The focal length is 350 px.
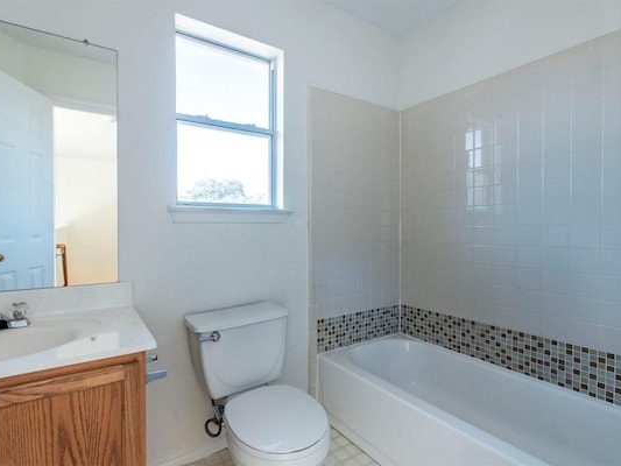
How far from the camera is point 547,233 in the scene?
69.6 inches

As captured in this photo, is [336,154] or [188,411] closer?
[188,411]

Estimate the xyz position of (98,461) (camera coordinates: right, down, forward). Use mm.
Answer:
(-616, 664, 1002)

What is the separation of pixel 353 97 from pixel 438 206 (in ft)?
2.98

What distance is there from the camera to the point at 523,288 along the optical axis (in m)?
1.87

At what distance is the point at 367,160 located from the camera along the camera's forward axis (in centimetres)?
236

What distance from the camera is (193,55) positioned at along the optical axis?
1.82 m

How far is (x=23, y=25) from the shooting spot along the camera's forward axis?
1349 millimetres

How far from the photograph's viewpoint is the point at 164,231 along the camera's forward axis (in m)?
1.64

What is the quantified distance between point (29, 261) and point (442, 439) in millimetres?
1827

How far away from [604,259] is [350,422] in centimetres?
148

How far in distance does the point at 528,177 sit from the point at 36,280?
2.33 metres

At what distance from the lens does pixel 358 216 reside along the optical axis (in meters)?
2.31

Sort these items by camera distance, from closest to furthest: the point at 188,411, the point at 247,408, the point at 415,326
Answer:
1. the point at 247,408
2. the point at 188,411
3. the point at 415,326

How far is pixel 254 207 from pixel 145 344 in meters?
1.02

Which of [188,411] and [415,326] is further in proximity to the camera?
[415,326]

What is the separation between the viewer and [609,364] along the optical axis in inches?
62.3

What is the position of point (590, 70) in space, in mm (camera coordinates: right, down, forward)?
(1291, -751, 1623)

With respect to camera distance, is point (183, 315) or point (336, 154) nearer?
point (183, 315)

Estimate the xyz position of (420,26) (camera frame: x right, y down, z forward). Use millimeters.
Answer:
(742, -1403, 2371)

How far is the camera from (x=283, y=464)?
1.19 metres

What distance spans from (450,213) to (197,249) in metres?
1.55

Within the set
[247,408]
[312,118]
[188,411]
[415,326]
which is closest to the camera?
[247,408]
